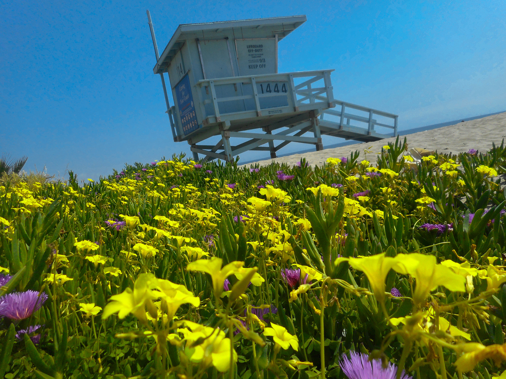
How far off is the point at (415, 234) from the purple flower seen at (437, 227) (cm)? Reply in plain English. A straight line from the purple flower seen at (437, 227) to the point at (415, 234) would be 2.8 centimetres long.
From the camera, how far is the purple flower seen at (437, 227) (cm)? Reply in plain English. Seen from the camera, the purple flower seen at (437, 227) lies at a depth of 45.5 centimetres.
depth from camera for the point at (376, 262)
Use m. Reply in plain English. Along the camera's viewing axis, the point at (376, 262) is 0.299 metres out.
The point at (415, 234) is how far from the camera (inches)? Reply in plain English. From the viewpoint of this photo, the point at (415, 234) is 18.5 inches away.
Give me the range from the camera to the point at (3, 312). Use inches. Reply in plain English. In camera coordinates, the point at (3, 312) has a depth of 14.3 inches.
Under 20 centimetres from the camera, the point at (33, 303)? No.
